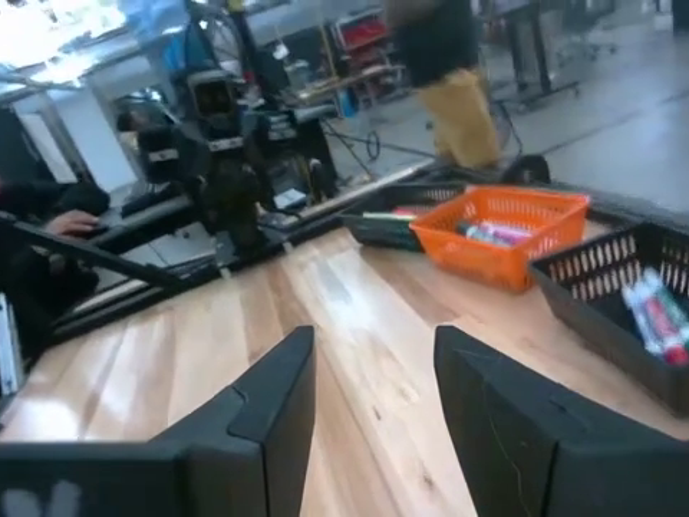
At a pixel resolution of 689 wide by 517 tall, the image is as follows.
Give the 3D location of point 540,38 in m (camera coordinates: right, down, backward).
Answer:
(1.842, -2.074, -4.418)

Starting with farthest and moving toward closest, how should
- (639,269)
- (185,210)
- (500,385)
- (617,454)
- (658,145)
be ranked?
(658,145)
(185,210)
(639,269)
(500,385)
(617,454)

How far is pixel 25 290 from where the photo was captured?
26.83 inches

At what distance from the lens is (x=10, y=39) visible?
3.836m

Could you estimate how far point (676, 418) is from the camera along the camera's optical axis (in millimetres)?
273

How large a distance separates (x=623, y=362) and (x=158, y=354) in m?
0.495

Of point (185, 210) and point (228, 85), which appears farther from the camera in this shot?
point (185, 210)

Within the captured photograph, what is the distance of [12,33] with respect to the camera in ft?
12.535

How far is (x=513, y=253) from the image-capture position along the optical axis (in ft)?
1.339

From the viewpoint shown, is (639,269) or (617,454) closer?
(617,454)

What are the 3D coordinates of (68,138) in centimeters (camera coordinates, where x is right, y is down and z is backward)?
(-261.9, -113.6, -430.7)

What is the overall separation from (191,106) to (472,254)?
37.1cm

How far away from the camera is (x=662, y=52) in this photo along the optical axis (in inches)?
164.64

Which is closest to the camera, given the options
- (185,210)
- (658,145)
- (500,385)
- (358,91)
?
(500,385)

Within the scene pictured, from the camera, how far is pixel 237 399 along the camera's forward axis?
2.71 inches

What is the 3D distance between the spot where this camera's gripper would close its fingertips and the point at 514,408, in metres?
0.044

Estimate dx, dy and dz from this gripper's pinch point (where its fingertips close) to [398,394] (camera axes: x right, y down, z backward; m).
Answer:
(0.035, 0.089, -0.261)

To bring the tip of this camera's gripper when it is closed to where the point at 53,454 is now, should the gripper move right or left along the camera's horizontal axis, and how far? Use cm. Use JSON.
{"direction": "left", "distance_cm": 2.9}

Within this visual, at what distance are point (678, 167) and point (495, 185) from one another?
7.952 ft

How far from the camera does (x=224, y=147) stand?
0.546 metres

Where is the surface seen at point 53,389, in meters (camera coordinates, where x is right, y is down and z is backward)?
(-0.371, 0.167, -0.577)

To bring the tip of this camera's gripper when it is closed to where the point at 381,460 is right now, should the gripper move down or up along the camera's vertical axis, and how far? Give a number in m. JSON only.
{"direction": "down", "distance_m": 0.118}

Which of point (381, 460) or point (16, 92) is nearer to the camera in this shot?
point (381, 460)

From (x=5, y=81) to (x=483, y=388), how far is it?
5.253 m

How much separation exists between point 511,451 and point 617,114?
4.188m

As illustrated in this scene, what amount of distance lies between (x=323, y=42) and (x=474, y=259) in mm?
5109

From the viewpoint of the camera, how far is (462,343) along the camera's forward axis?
3.69 inches
